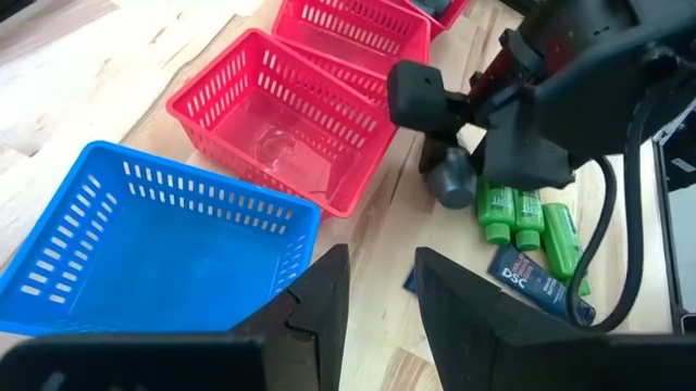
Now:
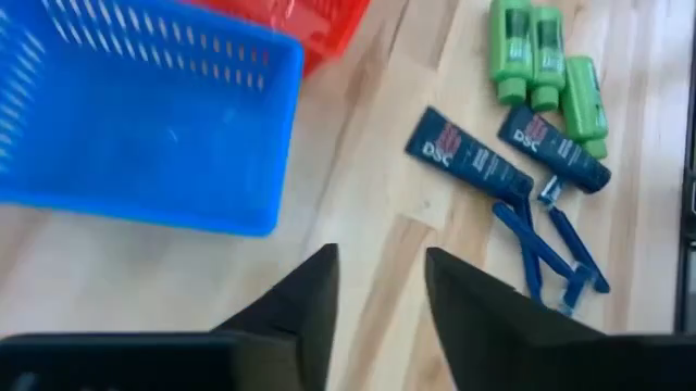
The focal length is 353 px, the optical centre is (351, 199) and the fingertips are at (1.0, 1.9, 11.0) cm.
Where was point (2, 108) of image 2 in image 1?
[82, 243]
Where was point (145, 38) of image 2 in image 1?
[195, 197]
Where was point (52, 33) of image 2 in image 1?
[125, 190]
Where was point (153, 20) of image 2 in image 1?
[205, 187]
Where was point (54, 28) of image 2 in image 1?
[128, 187]
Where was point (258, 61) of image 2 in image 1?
[282, 216]
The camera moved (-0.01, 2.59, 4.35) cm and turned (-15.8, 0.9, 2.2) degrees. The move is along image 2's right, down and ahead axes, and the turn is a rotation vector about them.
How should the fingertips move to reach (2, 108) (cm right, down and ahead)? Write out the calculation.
Same point in image 1: (82, 243)
Lens distortion: small
Without the rotation = (82, 243) rotated by (15.8, -0.9, -2.2) degrees = (73, 156)
Shift in x = 73 − 2 = 71 px
Pixels from centre = 73 − 351 = -278 px
Depth = (focal length × move right − pixels from centre × move ahead) / shift = (353 × (-0.01) − (-278) × 4.35) / 71 = (-3.53 − (-1209.3)) / 71 = 1205.77 / 71 = 17.0 cm
Right of the camera ≈ -17.0 cm
Down from the camera ≈ -4.4 cm
From the fingertips = (right, down, depth) − fingertips = (-17.0, -4.4, 17.0) − (1.0, 1.9, 11.0) = (-18.0, -6.3, 6.0) cm
Between the fingers? no
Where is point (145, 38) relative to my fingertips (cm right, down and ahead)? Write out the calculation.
Same point in image 1: (195, 197)
Lens distortion: small
Without the rotation = (195, 197) rotated by (15.8, -0.9, -2.2) degrees = (180, 103)
Shift in y = 103 − 38 = 65 px
Pixels from centre = 103 − 199 = -96 px
Depth = (focal length × move down − pixels from centre × move ahead) / shift = (353 × 2.59 − (-96) × 4.35) / 65 = (914.27 − (-417.6)) / 65 = 1331.87 / 65 = 20.5 cm
Right of the camera ≈ -12.1 cm
Down from the camera ≈ -9.5 cm
From the fingertips = (right, down, depth) − fingertips = (-12.1, -9.5, 20.5) − (1.0, 1.9, 11.0) = (-13.1, -11.4, 9.5) cm
Between the fingers? no
